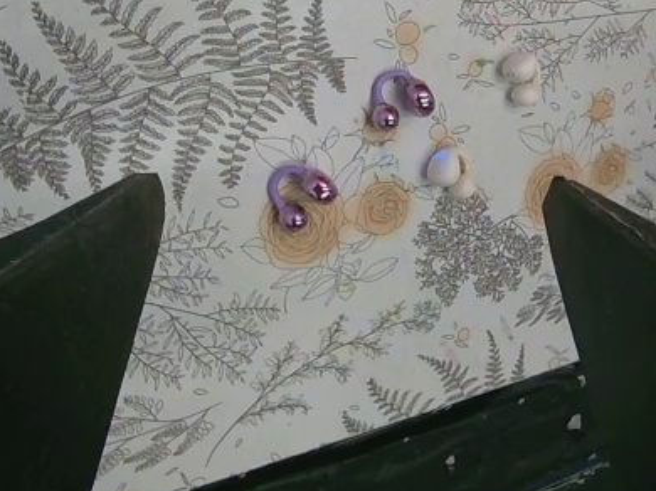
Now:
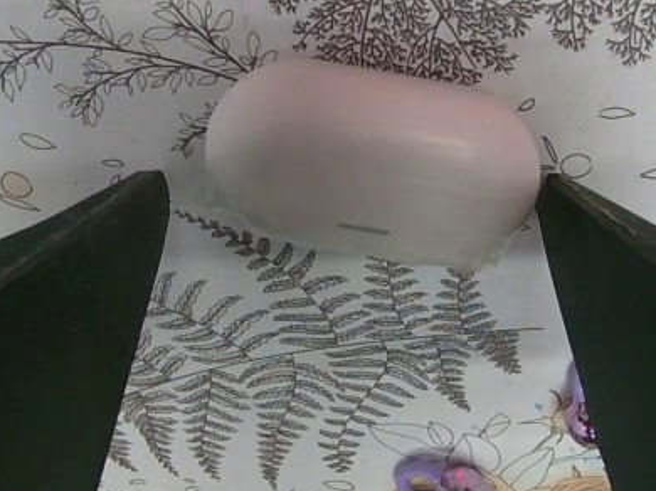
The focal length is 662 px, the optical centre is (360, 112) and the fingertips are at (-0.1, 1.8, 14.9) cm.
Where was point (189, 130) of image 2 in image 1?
out of view
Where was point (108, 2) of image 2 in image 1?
out of view
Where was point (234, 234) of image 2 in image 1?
out of view
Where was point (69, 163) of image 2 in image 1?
out of view
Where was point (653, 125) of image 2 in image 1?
out of view
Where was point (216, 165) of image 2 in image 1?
out of view
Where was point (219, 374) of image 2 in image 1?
[156, 91]
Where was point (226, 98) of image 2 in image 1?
out of view
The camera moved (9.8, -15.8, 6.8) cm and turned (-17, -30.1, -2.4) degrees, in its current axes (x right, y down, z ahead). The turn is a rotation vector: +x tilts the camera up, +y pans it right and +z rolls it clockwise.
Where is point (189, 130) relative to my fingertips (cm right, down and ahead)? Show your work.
In image 1: out of view, so can't triangulate
Estimated depth ≈ 14.9 cm
Right of the camera = (x - centre x) * depth / focal length = (189 - 360) * 14.9 / 662 = -3.8 cm
Down from the camera = (y - centre y) * depth / focal length = (130 - 112) * 14.9 / 662 = 0.4 cm
Offset = (right, down, depth) - fingertips = (-3.8, 0.4, 14.9) - (-0.1, 1.8, 14.9) = (-3.7, -1.4, 0.0) cm
Would closing now pinch that exact spot? maybe
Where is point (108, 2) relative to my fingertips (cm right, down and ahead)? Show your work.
In image 1: out of view, so can't triangulate
Estimated depth ≈ 13.7 cm
Right of the camera = (x - centre x) * depth / focal length = (108 - 360) * 13.7 / 662 = -5.2 cm
Down from the camera = (y - centre y) * depth / focal length = (2 - 112) * 13.7 / 662 = -2.3 cm
Offset = (right, down, depth) - fingertips = (-5.2, -2.3, 13.7) - (-0.1, 1.8, 14.9) = (-5.1, -4.1, -1.2) cm
Would closing now pinch that exact spot? no
